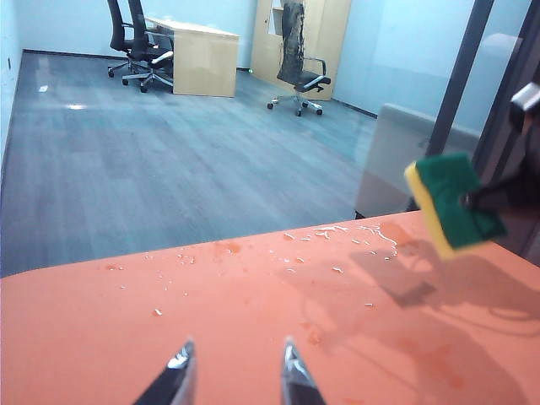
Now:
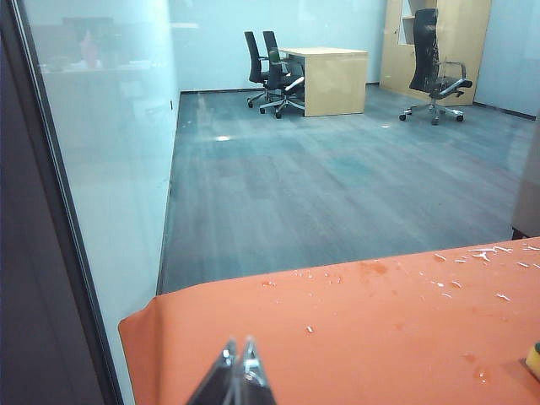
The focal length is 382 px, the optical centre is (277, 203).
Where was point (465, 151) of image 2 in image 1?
[322, 142]
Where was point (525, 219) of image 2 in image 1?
[365, 204]
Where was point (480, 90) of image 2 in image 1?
[337, 88]
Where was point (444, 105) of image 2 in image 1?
[306, 99]
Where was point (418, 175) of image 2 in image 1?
[282, 161]
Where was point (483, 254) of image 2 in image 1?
[325, 233]
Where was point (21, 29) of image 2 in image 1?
out of view
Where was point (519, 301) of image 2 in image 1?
[349, 273]
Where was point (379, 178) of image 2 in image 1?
[246, 162]
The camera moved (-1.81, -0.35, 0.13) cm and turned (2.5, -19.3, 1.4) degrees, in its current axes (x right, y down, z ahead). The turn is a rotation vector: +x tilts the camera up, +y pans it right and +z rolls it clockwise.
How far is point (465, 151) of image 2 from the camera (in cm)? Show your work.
In image 1: (322, 142)
Lens distortion: small
Corrected for the turn = (322, 142) rotated by (-2.5, 19.3, -1.4) degrees = (461, 151)
Shift in x = 461 - 465 = -4 px, too small to triangulate
Estimated depth ≈ 291.7 cm
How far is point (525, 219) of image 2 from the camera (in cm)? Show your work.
In image 1: (365, 204)
Lens distortion: small
Corrected for the turn = (365, 204) rotated by (-2.5, 19.3, -1.4) degrees = (519, 218)
Shift in x = 519 - 525 = -6 px, too small to triangulate
Estimated depth ≈ 160.1 cm
